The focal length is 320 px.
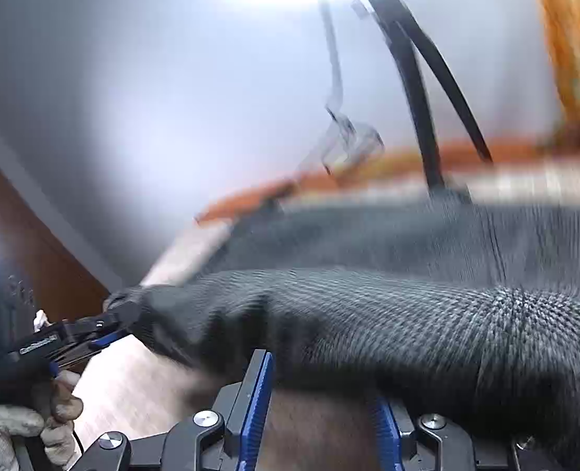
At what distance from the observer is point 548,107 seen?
0.781 ft

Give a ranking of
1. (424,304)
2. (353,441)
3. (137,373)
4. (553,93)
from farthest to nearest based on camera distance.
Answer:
1. (137,373)
2. (553,93)
3. (353,441)
4. (424,304)

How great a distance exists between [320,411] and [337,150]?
0.320 meters

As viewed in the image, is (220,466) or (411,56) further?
(411,56)

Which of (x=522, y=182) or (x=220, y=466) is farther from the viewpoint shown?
(x=522, y=182)

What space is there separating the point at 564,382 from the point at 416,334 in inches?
1.97

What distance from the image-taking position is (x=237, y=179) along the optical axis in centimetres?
53.8

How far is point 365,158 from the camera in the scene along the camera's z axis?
0.390 meters

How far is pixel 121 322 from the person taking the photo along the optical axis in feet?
0.764

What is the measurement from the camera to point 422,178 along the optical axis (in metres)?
0.316

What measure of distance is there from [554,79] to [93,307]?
6.509ft

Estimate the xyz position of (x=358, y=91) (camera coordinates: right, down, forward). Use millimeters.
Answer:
(73, -162, 329)

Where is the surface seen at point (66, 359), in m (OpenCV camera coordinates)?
(-0.185, 0.093, 0.202)

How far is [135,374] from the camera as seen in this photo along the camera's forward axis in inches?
14.42

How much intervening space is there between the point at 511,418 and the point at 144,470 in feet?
0.340

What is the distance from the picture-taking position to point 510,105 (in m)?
0.267

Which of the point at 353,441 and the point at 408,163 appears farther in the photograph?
the point at 408,163

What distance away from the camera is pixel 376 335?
103 millimetres

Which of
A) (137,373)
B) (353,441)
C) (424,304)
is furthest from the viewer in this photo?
(137,373)

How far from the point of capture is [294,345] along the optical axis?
0.131 m

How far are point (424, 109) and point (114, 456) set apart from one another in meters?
0.301

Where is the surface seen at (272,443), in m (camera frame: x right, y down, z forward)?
(-0.013, 0.131, 0.175)

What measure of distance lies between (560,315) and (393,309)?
0.060m
